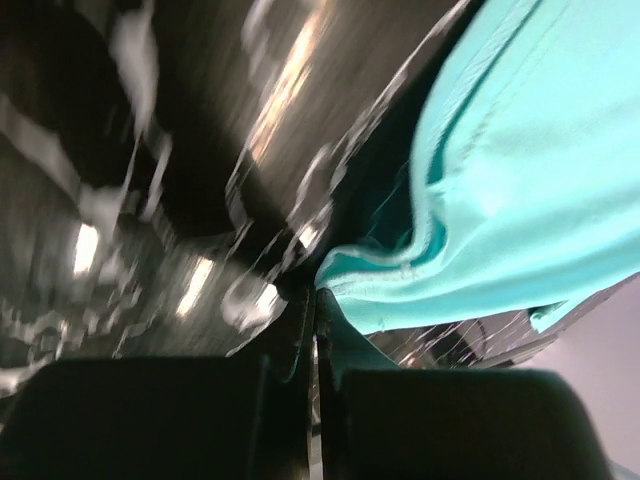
- Note to self: check how much farther the point at (546, 150) is from the camera than the point at (11, 137).
(A) 144 mm (B) 73 mm (C) 37 mm
- (B)
- Note to self: check how much farther the point at (50, 181) is from the camera than the point at (432, 450).
(A) 183 mm (B) 44 mm (C) 90 mm (D) 22 mm
- (B)
- Note to self: check how much farther the point at (495, 155) is from the camera than the point at (347, 345).
(A) 41 mm (B) 85 mm (C) 59 mm
- (A)
- i need the depth for the point at (230, 169)
(A) 92 mm (B) 221 mm (C) 143 mm
- (A)
